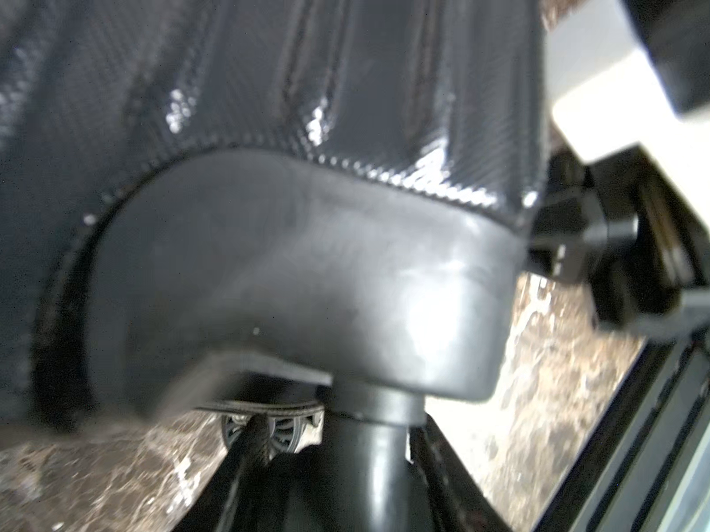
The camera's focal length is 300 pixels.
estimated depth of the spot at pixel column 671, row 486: 288 millimetres
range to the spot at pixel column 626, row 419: 295 millimetres
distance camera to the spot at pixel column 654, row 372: 311 millimetres
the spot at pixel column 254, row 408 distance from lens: 92 millimetres
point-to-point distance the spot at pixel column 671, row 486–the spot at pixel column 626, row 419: 58 millimetres
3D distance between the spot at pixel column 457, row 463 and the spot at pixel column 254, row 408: 58 millimetres
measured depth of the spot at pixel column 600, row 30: 70 millimetres
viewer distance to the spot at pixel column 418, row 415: 64 millimetres
